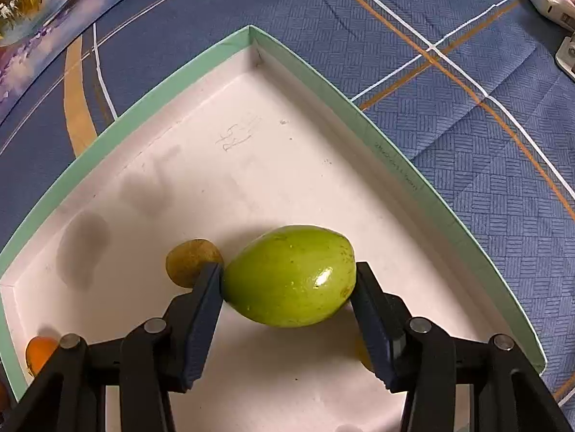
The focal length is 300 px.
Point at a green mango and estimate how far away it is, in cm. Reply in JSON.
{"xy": [293, 277], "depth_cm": 9.6}
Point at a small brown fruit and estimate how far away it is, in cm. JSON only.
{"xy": [189, 260], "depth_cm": 12.8}
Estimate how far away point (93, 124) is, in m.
0.192
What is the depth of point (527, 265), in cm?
11.2
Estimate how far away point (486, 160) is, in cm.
13.3
